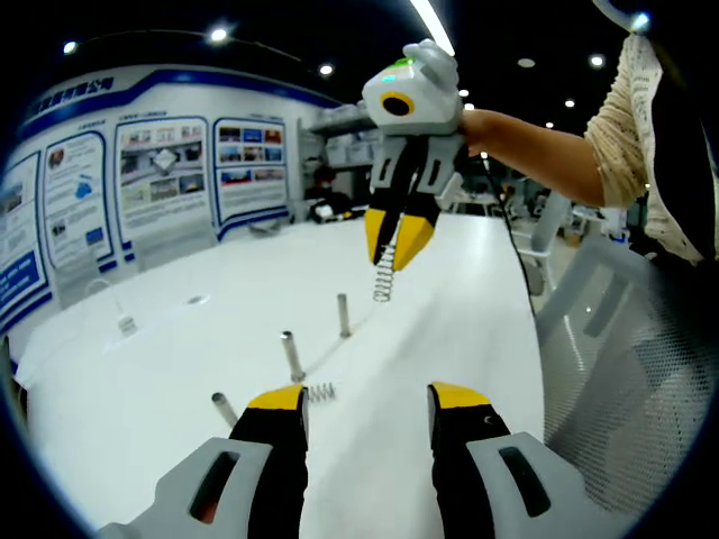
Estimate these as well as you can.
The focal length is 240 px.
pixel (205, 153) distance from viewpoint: 161.7 centimetres.
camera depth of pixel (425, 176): 18.2 centimetres.
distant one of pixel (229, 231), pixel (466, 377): Pixel (229, 231).
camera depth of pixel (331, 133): 278.3 centimetres.
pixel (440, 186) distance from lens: 17.3 centimetres.
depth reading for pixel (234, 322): 33.5 centimetres.
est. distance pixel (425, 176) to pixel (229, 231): 234.0 centimetres.
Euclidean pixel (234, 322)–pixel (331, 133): 316.2 centimetres.
